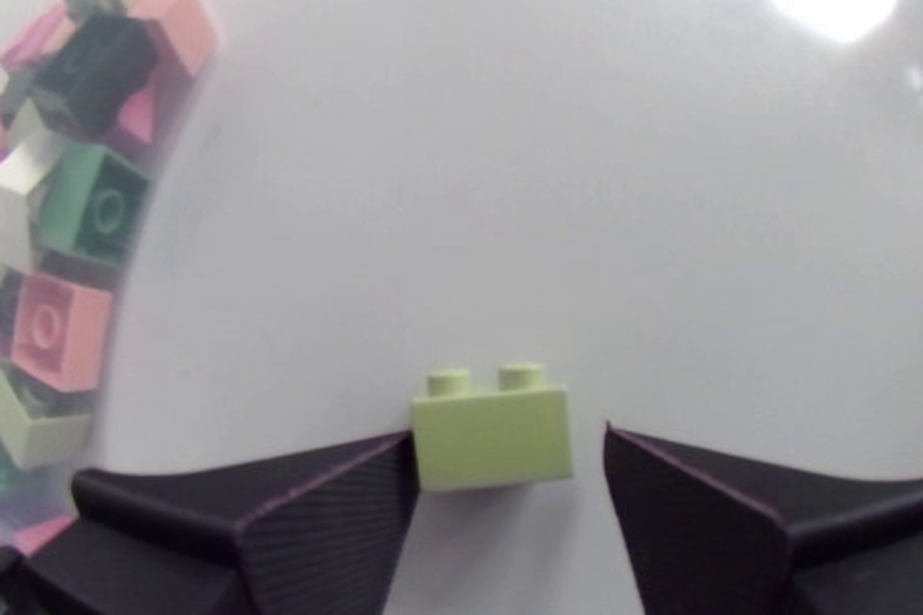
Actual length of the lime-green two-stud plastic brick, please. Give it in m. Around 0.031 metres.
